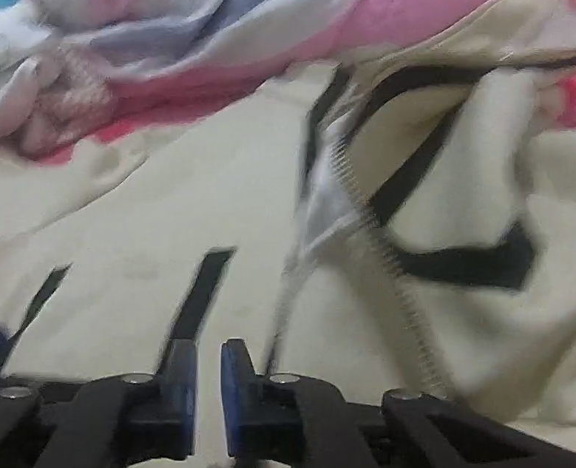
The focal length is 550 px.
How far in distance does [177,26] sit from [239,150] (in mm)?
188

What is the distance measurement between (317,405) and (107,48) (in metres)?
0.59

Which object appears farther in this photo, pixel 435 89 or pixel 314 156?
pixel 314 156

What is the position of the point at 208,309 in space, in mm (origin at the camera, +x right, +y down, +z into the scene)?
(-38, 37, 267)

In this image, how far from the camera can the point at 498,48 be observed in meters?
0.46

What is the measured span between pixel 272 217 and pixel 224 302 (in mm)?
80

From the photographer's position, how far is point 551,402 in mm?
173

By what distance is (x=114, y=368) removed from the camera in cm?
23.7

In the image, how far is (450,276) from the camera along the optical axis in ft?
0.66

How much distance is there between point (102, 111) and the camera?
0.60 meters

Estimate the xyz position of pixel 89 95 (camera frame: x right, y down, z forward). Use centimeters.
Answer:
(-22.5, -16.1, 59.3)

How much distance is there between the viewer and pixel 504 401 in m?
0.18

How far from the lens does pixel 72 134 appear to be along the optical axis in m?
0.60

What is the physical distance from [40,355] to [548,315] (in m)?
0.23

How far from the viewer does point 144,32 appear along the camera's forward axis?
545mm

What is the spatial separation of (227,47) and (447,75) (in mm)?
308

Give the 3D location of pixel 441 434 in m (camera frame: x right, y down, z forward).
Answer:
(0.023, 0.029, 0.075)

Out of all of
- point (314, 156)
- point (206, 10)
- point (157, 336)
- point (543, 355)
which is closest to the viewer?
point (543, 355)

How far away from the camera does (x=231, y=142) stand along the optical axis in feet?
1.44

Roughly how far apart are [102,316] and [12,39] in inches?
15.83

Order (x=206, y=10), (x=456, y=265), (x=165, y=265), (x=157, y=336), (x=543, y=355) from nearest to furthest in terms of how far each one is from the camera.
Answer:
(x=543, y=355)
(x=456, y=265)
(x=157, y=336)
(x=165, y=265)
(x=206, y=10)

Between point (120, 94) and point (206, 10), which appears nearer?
point (206, 10)
